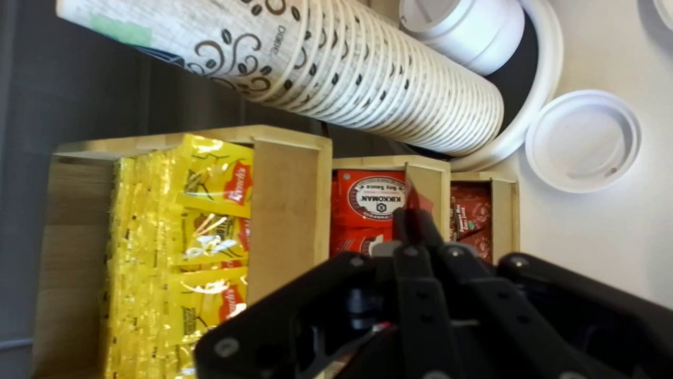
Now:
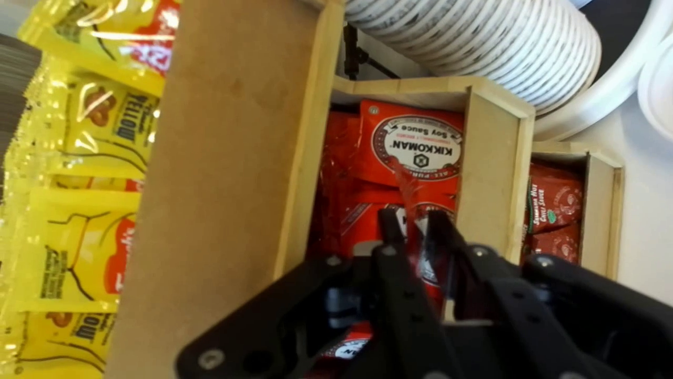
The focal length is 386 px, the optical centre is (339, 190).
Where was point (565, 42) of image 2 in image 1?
[475, 113]
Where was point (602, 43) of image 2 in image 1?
[504, 104]
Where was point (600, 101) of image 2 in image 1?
[504, 147]
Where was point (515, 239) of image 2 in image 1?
hidden
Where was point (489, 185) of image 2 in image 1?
hidden
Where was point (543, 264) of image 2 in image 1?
on the gripper
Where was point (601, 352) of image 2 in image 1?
on the gripper
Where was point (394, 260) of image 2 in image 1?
on the gripper
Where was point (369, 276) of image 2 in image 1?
on the gripper
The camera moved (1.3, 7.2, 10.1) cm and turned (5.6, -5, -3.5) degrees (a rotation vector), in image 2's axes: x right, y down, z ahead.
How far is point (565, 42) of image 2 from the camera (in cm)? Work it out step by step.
Same point in image 1: (475, 113)
Lens distortion: small
With the camera's turn undone = (475, 113) rotated by (-5.6, 5, 3.5) degrees = (515, 159)
Shift in y = 159 - 42 = 117 px
Pixels from centre = 159 - 190 = -31 px
Depth = (focal length · move down - pixels from centre · move ahead) / shift = (386 · 7.2 - (-31) · 10.1) / 117 = (2779.2 - (-313.1)) / 117 = 3092.3 / 117 = 26.4 cm
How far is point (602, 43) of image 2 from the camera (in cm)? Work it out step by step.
Same point in image 1: (504, 104)
Lens distortion: small
With the camera's turn undone = (504, 104) rotated by (-5.6, 5, 3.5) degrees = (546, 152)
Shift in y = 152 - 43 = 109 px
Pixels from centre = 152 - 190 = -38 px
Depth = (focal length · move down - pixels from centre · move ahead) / shift = (386 · 7.2 - (-38) · 10.1) / 109 = (2779.2 - (-383.8)) / 109 = 3163 / 109 = 29.0 cm
